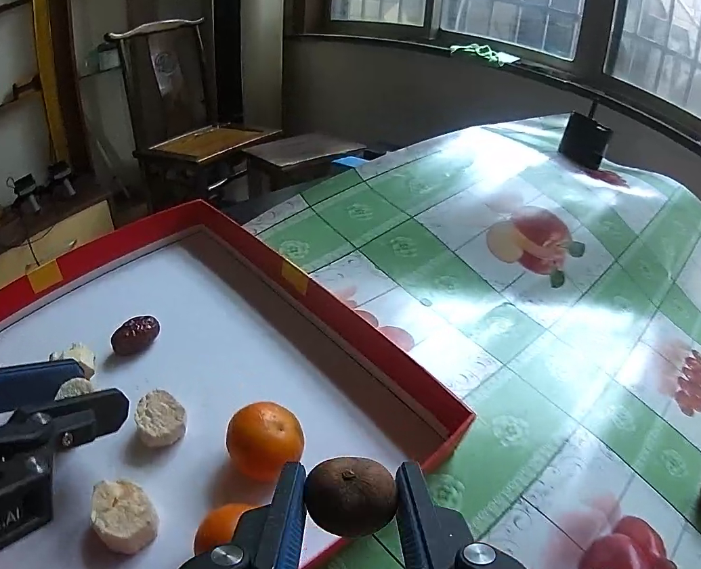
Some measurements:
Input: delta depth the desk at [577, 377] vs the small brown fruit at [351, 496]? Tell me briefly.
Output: Approximately 14.5 centimetres.
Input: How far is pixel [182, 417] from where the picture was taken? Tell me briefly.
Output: Close to 17.1 centimetres.
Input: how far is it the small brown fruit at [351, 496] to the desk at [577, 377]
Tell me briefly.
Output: About 20.8 centimetres apart.
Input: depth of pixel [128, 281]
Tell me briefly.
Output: 27.1 centimetres from the camera.
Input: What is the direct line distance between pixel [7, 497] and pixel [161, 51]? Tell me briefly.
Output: Around 174.1 centimetres.
